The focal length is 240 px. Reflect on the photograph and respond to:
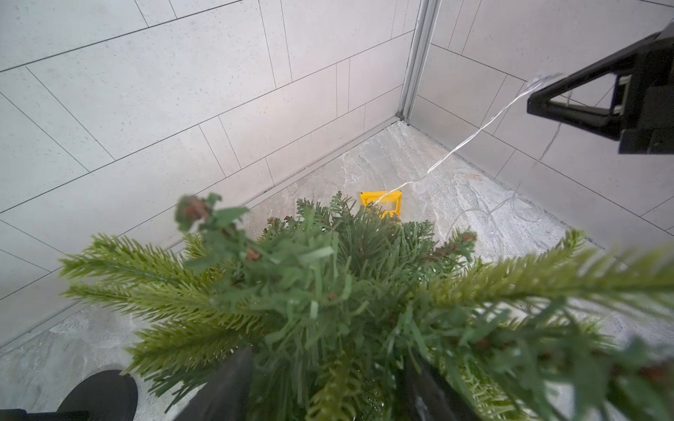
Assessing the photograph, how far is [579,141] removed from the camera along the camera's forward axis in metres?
0.46

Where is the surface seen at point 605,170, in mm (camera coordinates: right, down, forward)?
(534, -91, 450)

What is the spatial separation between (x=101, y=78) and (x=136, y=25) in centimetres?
8.1

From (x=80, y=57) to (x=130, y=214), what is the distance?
10.06 inches

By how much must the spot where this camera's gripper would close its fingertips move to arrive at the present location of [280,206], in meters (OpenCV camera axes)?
(-0.108, -0.082, 0.440)

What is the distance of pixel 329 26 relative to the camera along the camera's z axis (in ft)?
1.39

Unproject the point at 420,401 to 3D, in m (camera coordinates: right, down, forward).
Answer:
(0.029, 0.053, 0.074)

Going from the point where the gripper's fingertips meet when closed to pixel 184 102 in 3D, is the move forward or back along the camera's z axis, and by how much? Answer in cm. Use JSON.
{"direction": "forward", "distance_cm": 28.5}

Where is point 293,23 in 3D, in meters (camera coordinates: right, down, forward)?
(-0.056, -0.307, 0.390)

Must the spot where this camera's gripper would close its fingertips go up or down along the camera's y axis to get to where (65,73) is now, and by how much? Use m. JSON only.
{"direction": "up", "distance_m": 0.222}

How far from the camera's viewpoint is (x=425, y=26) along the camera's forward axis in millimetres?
540

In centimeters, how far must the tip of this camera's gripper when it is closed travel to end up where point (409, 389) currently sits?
3.2

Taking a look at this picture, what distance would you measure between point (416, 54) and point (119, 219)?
29.26 inches

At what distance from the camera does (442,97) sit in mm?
638

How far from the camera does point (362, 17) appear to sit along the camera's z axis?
1.465ft

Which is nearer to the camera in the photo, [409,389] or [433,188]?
[409,389]

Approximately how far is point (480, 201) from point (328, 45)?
44.2cm

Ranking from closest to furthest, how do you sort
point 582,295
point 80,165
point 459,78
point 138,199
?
1. point 582,295
2. point 80,165
3. point 138,199
4. point 459,78

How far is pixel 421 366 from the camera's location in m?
0.08

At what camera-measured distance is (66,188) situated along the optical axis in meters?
0.37

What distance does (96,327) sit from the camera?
41.3cm

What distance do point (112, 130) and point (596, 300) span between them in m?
0.51

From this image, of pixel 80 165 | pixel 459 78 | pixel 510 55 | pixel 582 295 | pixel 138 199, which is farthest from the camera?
pixel 459 78

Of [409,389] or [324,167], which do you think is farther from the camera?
[324,167]

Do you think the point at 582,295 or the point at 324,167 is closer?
the point at 582,295

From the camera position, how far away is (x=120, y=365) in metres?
0.38

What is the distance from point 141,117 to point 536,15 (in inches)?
27.42
